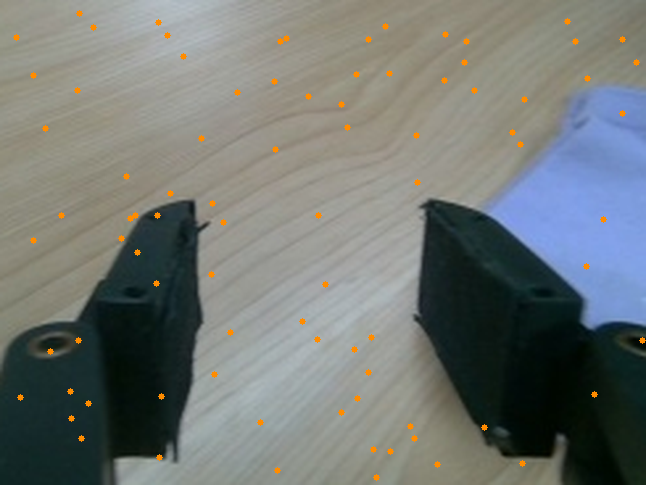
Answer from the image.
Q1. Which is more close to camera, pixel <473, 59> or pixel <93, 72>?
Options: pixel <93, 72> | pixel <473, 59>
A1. pixel <93, 72>

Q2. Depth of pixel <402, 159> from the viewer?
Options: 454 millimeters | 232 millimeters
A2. 232 millimeters

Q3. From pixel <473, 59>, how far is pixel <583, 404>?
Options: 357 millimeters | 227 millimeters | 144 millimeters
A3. 227 millimeters

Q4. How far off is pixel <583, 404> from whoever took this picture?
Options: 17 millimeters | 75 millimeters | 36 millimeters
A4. 75 millimeters

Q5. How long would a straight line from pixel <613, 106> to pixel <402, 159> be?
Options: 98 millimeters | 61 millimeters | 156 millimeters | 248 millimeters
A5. 98 millimeters

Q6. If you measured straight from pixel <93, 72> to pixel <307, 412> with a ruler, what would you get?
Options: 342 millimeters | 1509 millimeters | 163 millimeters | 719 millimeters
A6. 163 millimeters

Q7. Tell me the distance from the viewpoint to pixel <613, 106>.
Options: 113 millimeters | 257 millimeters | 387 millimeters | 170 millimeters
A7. 257 millimeters

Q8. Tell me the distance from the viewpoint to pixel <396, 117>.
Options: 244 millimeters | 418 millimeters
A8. 244 millimeters

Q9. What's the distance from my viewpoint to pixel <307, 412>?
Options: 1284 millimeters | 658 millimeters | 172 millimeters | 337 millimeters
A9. 172 millimeters

